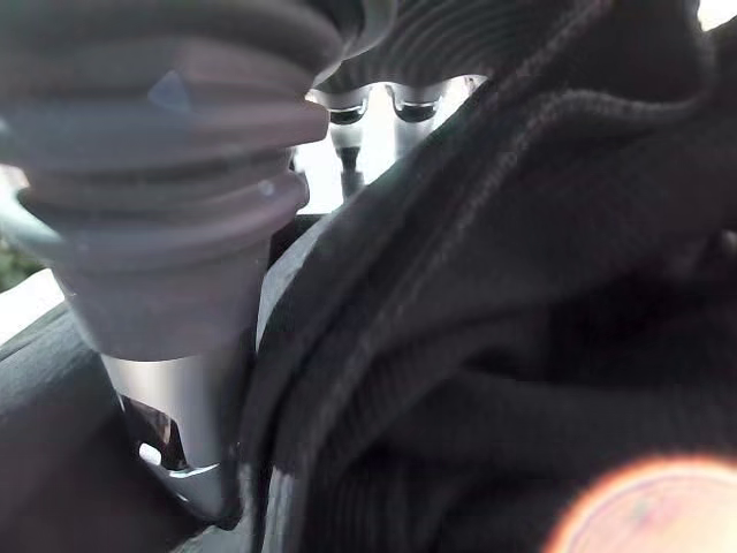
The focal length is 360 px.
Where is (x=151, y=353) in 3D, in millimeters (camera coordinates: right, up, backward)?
(-34, -10, -61)

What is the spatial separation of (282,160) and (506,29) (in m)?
0.053

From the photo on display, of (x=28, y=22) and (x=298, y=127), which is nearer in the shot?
(x=28, y=22)

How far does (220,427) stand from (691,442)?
0.262 feet

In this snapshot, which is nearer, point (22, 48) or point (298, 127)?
point (22, 48)

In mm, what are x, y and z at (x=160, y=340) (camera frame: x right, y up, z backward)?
(-33, -8, -60)

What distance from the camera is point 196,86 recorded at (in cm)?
4.9

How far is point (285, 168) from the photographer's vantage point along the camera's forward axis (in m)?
0.064

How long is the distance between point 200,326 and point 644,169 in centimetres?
7.9

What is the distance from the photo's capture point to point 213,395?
0.216 ft

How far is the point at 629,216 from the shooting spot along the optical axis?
62mm

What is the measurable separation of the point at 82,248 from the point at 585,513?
0.088 metres

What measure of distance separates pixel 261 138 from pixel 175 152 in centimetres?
1.3

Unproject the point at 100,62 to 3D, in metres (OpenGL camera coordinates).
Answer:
(-0.031, 0.027, -0.043)

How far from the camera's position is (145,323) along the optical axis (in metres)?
0.060

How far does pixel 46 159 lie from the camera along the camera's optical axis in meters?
0.048

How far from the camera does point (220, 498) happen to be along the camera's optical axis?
7.9 centimetres

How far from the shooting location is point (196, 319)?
60 millimetres

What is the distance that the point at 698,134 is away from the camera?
2.39 inches

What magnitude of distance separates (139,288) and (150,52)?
3.4 centimetres
